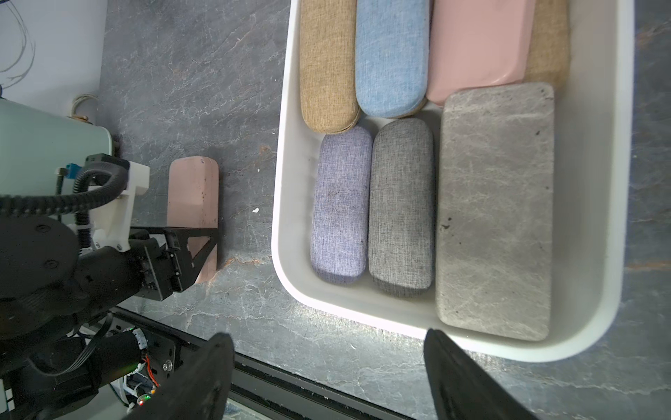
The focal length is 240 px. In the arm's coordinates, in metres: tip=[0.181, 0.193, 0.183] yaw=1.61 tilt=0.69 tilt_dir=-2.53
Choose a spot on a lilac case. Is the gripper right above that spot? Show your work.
Lilac case: pixel (340, 207)
Going straight down, the gripper lands at: (391, 282)
Gap right in the picture ≈ -0.047 m
Gap up in the picture ≈ 0.067 m
Picture right, in the arm's axes = (cos(yaw), sin(yaw)) = (cos(1.61), sin(1.61)) = (-0.039, 0.999)
Picture up, in the arm's axes = (-sin(yaw), cos(yaw)) = (-0.999, -0.039)
Move = gap right × picture right + gap up × picture up = -0.047 × (-0.039, 0.999) + 0.067 × (-0.999, -0.039) = (-0.065, -0.050) m
Target = tip + move = (0.181, 0.193) + (-0.065, -0.050) = (0.116, 0.143) m
Length of the move = √((-0.065)² + (-0.050)²) = 0.082 m
Lined up (within 0.02 m)? 0.082 ≥ 0.02, so no
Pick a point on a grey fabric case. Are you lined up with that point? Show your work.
Grey fabric case: pixel (401, 203)
Going straight down, the gripper lands at: (391, 282)
Gap right in the picture ≈ 0.011 m
Gap up in the picture ≈ 0.069 m
Picture right, in the arm's axes = (cos(yaw), sin(yaw)) = (cos(1.61), sin(1.61)) = (-0.039, 0.999)
Picture up, in the arm's axes = (-sin(yaw), cos(yaw)) = (-0.999, -0.039)
Move = gap right × picture right + gap up × picture up = 0.011 × (-0.039, 0.999) + 0.069 × (-0.999, -0.039) = (-0.069, 0.008) m
Target = tip + move = (0.181, 0.193) + (-0.069, 0.008) = (0.112, 0.201) m
Length of the move = √((-0.069)² + 0.008²) = 0.069 m
Lined up (within 0.02 m)? 0.069 ≥ 0.02, so no
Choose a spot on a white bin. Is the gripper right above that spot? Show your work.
White bin: pixel (281, 218)
Going straight down, the gripper lands at: (391, 282)
Gap right in the picture ≈ -0.101 m
Gap up in the picture ≈ 0.056 m
Picture right, in the arm's axes = (cos(yaw), sin(yaw)) = (cos(1.61), sin(1.61)) = (-0.039, 0.999)
Picture up, in the arm's axes = (-sin(yaw), cos(yaw)) = (-0.999, -0.039)
Move = gap right × picture right + gap up × picture up = -0.101 × (-0.039, 0.999) + 0.056 × (-0.999, -0.039) = (-0.052, -0.103) m
Target = tip + move = (0.181, 0.193) + (-0.052, -0.103) = (0.129, 0.090) m
Length of the move = √((-0.052)² + (-0.103)²) = 0.115 m
Lined up (within 0.02 m)? 0.115 ≥ 0.02, so no
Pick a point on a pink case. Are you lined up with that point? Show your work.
Pink case: pixel (476, 47)
Going straight down, the gripper lands at: (391, 282)
Gap right in the picture ≈ 0.071 m
Gap up in the picture ≈ 0.170 m
Picture right, in the arm's axes = (cos(yaw), sin(yaw)) = (cos(1.61), sin(1.61)) = (-0.039, 0.999)
Picture up, in the arm's axes = (-sin(yaw), cos(yaw)) = (-0.999, -0.039)
Move = gap right × picture right + gap up × picture up = 0.071 × (-0.039, 0.999) + 0.170 × (-0.999, -0.039) = (-0.173, 0.064) m
Target = tip + move = (0.181, 0.193) + (-0.173, 0.064) = (0.008, 0.257) m
Length of the move = √((-0.173)² + 0.064²) = 0.184 m
Lined up (within 0.02 m)? 0.184 ≥ 0.02, so no
